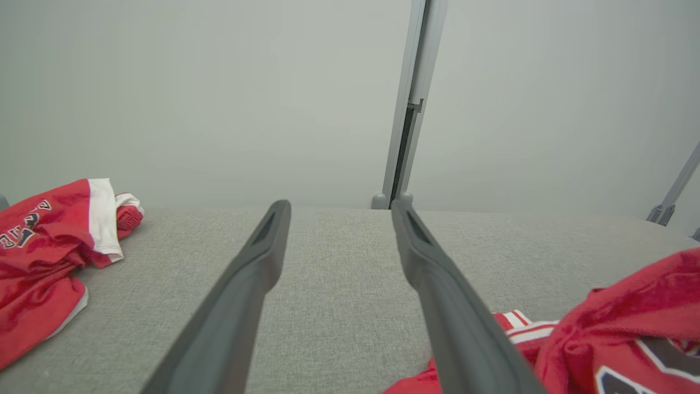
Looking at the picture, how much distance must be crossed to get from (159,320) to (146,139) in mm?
544

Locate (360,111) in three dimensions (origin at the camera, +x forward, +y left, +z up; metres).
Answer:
(0.648, -0.028, 0.192)

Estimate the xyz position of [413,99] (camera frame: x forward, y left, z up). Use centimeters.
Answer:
(67.1, -16.2, 22.9)

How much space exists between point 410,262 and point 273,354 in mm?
171

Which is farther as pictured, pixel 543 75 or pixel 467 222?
pixel 543 75

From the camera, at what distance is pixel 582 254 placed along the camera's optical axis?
346mm

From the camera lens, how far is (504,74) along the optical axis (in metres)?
0.661

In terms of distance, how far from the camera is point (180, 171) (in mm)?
644

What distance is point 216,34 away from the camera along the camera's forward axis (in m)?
0.535

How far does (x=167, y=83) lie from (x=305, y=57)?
0.987ft

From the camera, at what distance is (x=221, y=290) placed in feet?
0.214

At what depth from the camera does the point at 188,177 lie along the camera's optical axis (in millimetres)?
655

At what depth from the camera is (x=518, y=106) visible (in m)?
0.702

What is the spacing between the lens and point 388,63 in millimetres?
610

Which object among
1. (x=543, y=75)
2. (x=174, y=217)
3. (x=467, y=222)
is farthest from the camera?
(x=543, y=75)

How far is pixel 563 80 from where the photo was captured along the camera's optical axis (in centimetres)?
68.2

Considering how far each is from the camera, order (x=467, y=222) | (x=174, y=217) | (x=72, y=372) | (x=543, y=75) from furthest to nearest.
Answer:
1. (x=543, y=75)
2. (x=467, y=222)
3. (x=174, y=217)
4. (x=72, y=372)

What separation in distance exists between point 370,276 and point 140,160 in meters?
0.639

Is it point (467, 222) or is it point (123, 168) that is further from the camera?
point (123, 168)

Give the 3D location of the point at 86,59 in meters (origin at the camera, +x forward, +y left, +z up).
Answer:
(0.514, 0.536, 0.269)

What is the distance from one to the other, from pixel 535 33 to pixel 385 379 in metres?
0.800

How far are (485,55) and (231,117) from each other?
2.041ft

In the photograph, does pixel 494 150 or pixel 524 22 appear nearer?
pixel 524 22
